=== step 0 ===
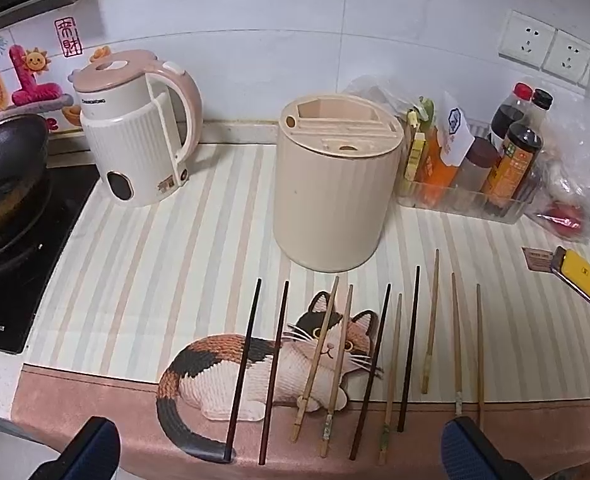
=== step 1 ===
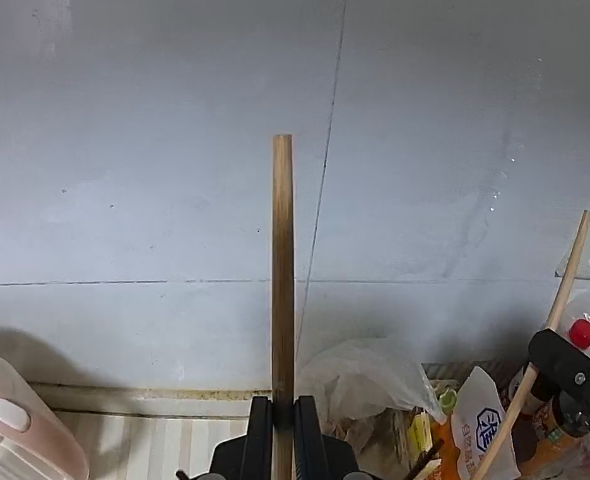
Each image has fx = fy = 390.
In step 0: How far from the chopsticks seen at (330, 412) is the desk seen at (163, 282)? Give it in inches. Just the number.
10.1

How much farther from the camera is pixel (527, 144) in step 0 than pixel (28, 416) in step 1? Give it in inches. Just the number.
9.6

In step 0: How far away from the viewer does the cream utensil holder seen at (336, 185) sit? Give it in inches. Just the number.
15.5

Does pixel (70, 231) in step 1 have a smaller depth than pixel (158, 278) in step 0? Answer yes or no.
Yes

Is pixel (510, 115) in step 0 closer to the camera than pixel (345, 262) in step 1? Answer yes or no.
No

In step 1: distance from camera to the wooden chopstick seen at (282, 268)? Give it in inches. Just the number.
4.8

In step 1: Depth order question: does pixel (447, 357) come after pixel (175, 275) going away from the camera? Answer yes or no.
Yes

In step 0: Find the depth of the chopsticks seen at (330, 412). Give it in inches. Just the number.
13.8

